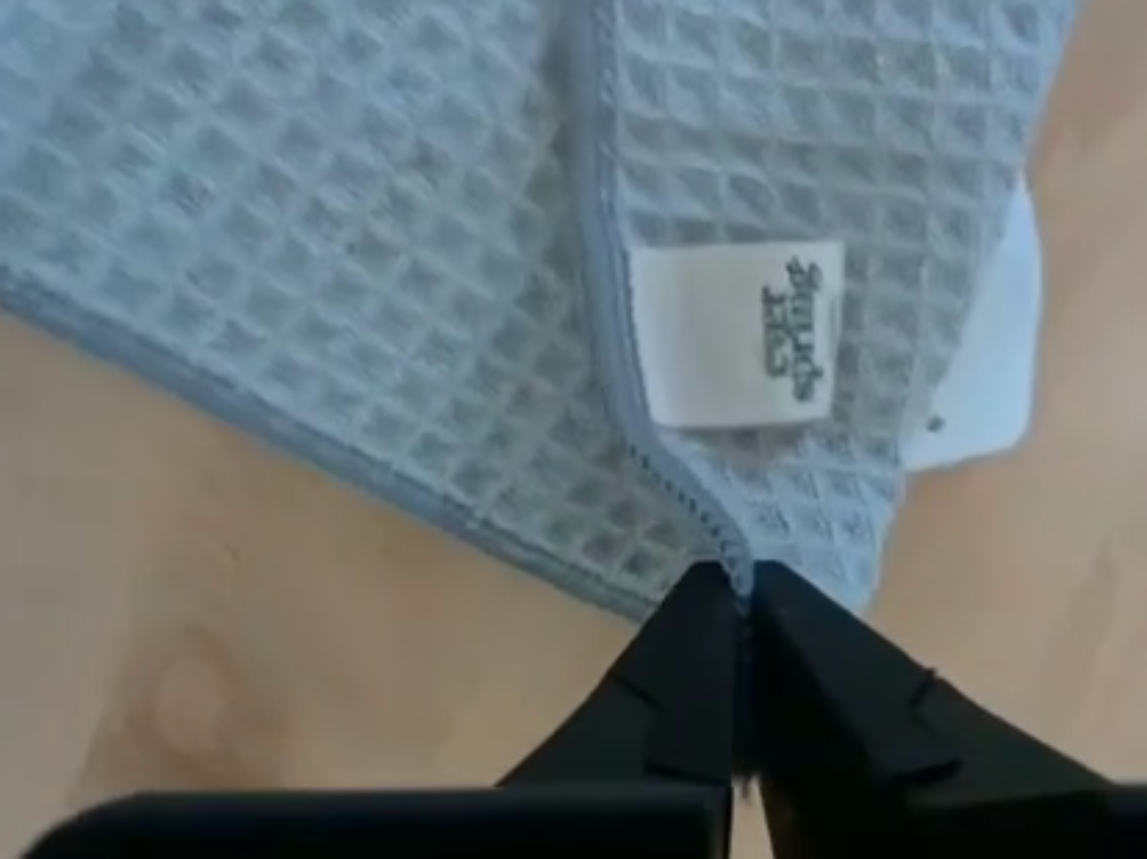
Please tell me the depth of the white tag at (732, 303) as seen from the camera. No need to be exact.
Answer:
0.12 m
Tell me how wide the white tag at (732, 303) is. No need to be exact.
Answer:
0.03 m
